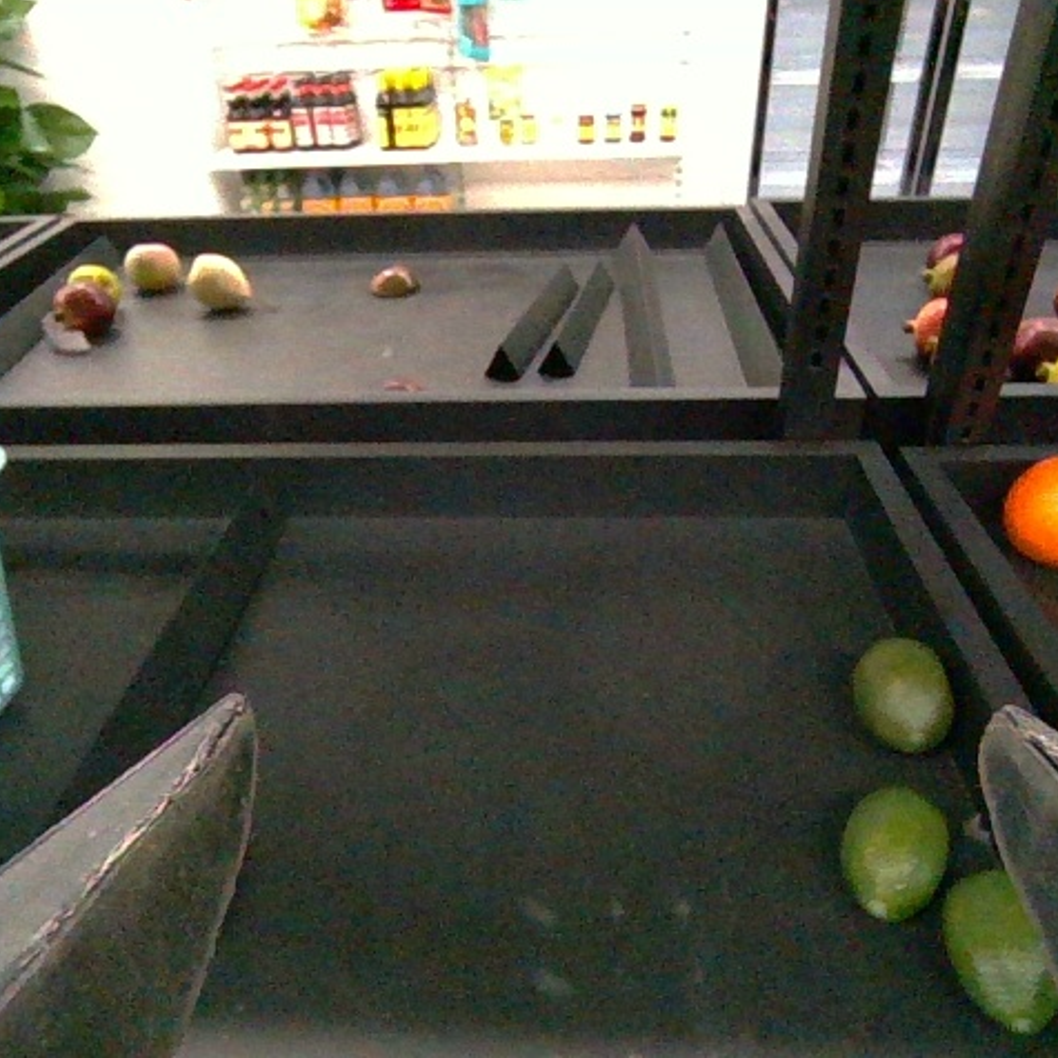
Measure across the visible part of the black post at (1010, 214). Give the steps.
Actual size: about 6.0 cm
Edges: (970, 204), (1045, 223)
Size in the image = sqrt((1045 - 970)^2 + (223 - 204)^2) = 77 px
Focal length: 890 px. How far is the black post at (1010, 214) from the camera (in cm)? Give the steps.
Depth = focal length * actual size / size in the image = 890 * 6.0 / 77 = 69.4 cm
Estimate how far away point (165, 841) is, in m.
0.078
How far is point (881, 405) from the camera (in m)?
0.885
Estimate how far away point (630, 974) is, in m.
0.487
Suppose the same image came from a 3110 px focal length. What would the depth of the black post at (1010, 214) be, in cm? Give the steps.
Depth = focal length * actual size / size in the image = 3110 * 6.0 / 77 = 242.3 cm
